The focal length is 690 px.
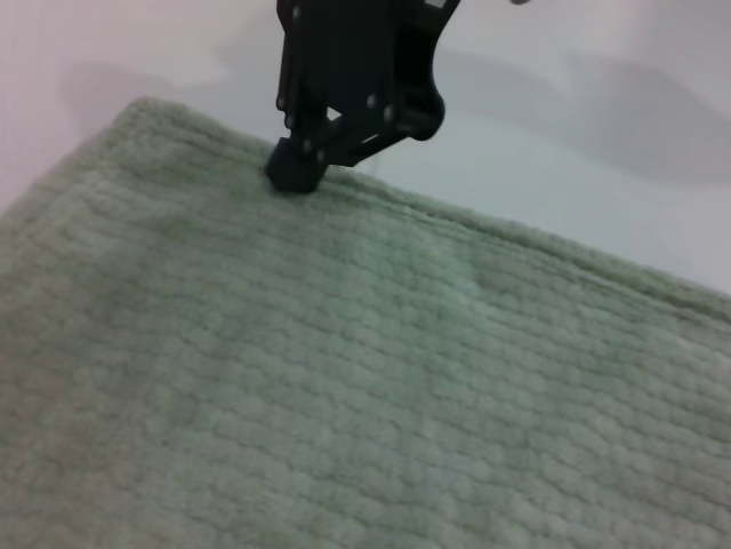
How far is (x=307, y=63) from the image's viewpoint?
0.268 metres

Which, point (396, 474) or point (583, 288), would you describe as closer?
point (396, 474)

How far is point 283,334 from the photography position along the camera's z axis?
0.829 feet

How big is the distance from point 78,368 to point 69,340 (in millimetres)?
12

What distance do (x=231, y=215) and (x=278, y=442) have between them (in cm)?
10.5

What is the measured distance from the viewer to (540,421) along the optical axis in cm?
24.6

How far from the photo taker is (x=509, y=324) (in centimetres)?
27.3

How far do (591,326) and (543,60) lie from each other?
22.4cm

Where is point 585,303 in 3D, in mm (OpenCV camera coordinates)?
(93, 11, 285)

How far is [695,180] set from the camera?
37.2cm

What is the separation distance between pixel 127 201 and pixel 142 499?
0.416 ft

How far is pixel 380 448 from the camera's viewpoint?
0.228 meters

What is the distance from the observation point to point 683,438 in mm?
250

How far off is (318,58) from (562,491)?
176mm

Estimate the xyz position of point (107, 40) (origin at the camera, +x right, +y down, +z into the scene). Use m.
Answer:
(-0.132, -0.126, 0.372)

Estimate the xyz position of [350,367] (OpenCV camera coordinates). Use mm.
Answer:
(-3, 32, 248)

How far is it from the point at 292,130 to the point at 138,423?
13.2cm

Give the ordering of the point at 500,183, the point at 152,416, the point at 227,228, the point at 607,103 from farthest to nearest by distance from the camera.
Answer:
1. the point at 607,103
2. the point at 500,183
3. the point at 227,228
4. the point at 152,416

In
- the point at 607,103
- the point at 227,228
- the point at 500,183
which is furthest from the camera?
the point at 607,103

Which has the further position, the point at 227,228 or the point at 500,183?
the point at 500,183

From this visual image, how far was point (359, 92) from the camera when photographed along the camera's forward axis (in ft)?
0.837

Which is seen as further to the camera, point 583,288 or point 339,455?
point 583,288

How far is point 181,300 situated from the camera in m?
0.255
